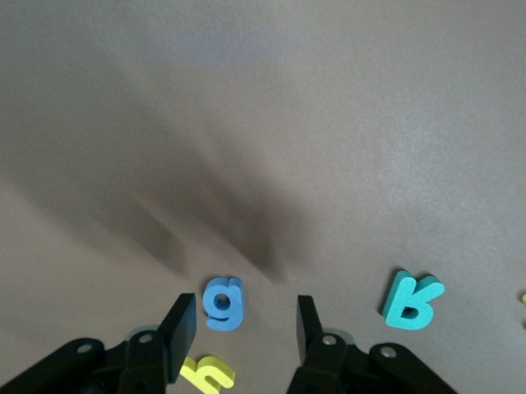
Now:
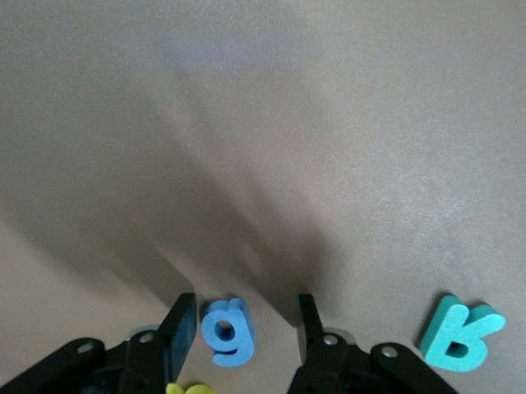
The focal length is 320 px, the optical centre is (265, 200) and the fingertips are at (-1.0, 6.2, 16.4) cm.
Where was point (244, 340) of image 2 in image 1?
[237, 311]
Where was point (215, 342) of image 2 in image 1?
[212, 310]
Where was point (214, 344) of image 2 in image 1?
[211, 311]
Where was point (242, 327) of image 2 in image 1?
[237, 299]
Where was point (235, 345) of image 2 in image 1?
[228, 314]
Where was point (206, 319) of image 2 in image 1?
[207, 292]
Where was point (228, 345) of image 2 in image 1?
[223, 314]
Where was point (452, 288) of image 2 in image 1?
[403, 264]
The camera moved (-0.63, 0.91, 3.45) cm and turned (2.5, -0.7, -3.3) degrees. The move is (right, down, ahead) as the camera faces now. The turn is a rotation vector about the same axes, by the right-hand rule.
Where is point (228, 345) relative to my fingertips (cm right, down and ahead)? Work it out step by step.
Match in image 1: (223, 314)
Lens distortion: small, but the parallax is too slight for a reliable depth
Depth by eye ≈ 15.6 cm
Right of the camera = (x - centre x) * depth / focal length = (228 - 265) * 15.6 / 320 = -1.8 cm
Down from the camera = (y - centre y) * depth / focal length = (345 - 200) * 15.6 / 320 = 7.1 cm
Offset = (right, down, depth) - fingertips = (-1.8, 7.1, 15.6) - (-1.0, 6.2, 16.4) = (-0.8, 0.9, -0.8) cm
Between the fingers? yes
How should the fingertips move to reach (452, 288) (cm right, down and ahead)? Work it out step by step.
Match in image 1: (403, 264)
Lens distortion: small
Without the rotation = (403, 264) rotated by (-2.5, 0.7, 3.3) degrees = (405, 287)
Parallax in x = 405 - 452 = -47 px
Pixels from centre = 405 - 265 = 140 px
Depth = (focal length * move right - pixels from centre * move ahead) / parallax = (320 * (-0.63) - 140 * 3.45) / (-47) = (-201.6 - 483) / (-47) = -684.6 / (-47) = 14.6 cm
Right of the camera = (x - centre x) * depth / focal length = (452 - 265) * 14.6 / 320 = 8.5 cm
Down from the camera = (y - centre y) * depth / focal length = (288 - 200) * 14.6 / 320 = 4.0 cm
Offset = (right, down, depth) - fingertips = (8.5, 4.0, 14.6) - (-1.0, 6.2, 16.4) = (9.5, -2.2, -1.8) cm
Between the fingers? no
